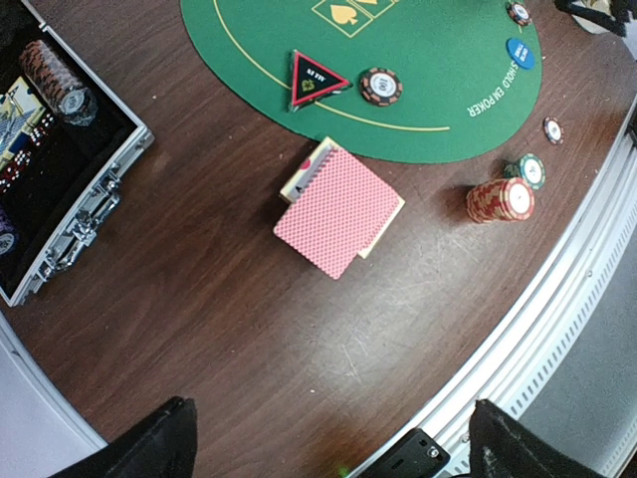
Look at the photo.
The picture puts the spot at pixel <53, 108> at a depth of 21.7 cm.
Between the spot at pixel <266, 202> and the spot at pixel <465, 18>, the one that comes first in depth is the spot at pixel <266, 202>.
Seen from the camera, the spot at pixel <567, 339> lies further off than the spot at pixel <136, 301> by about 8.7 cm.
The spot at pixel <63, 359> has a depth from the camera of 24.7 cm.
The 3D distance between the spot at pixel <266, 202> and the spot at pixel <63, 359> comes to 25.9 cm.
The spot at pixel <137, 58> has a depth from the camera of 26.5 cm.
